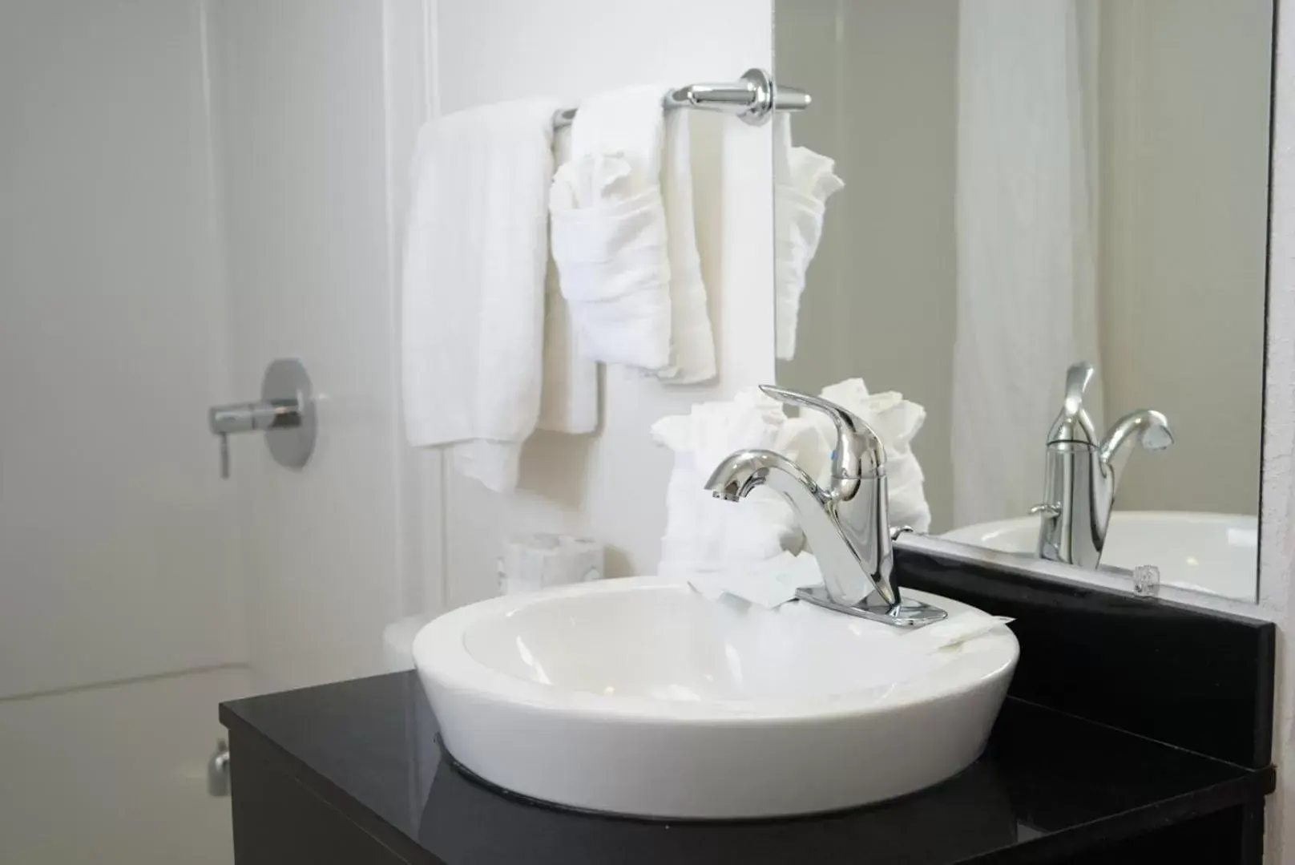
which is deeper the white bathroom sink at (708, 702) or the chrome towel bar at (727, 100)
chrome towel bar
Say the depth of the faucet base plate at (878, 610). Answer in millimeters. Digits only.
1574
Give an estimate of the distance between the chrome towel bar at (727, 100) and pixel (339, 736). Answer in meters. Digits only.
0.694
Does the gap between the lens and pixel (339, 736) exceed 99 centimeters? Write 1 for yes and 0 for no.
1
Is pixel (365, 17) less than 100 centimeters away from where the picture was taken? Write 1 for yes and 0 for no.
0
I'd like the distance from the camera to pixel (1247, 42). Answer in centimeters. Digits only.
141.8
